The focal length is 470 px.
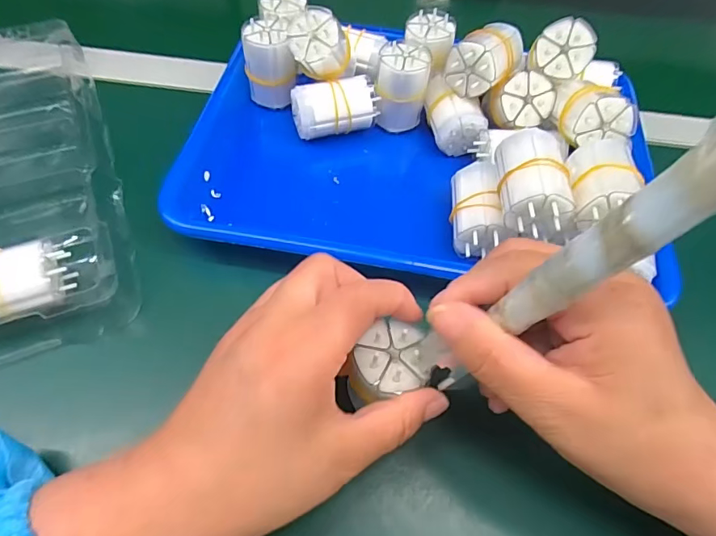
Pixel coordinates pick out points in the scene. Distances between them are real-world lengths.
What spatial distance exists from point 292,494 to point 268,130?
0.901ft

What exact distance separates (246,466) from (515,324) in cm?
11.3

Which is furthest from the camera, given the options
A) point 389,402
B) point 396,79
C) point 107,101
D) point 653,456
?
point 107,101

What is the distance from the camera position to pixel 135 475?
0.177m

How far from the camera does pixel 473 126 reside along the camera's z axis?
347 millimetres

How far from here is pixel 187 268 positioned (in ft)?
1.023

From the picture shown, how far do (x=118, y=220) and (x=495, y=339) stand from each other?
266 mm

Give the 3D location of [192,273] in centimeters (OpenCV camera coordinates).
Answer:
(-10.9, 0.3, 31.1)

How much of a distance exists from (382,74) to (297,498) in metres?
0.290

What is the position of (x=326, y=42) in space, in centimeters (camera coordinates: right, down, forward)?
(-2.2, -15.7, 32.8)

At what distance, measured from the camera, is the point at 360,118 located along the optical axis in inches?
14.03

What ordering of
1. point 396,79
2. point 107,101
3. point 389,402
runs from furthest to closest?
point 107,101, point 396,79, point 389,402

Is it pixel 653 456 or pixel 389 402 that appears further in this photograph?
pixel 389 402

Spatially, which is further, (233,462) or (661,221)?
(233,462)

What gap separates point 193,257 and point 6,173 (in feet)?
0.549

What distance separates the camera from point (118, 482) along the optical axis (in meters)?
0.176

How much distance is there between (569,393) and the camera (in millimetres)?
172

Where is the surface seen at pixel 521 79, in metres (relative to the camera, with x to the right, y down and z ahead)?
(0.115, -0.133, 0.331)

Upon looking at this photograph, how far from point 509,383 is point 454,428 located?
9.5 centimetres

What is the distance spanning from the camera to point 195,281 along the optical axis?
0.309 metres

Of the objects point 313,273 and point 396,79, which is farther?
point 396,79

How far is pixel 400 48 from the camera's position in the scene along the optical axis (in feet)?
1.144

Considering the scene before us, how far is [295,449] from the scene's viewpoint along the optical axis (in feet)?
0.574
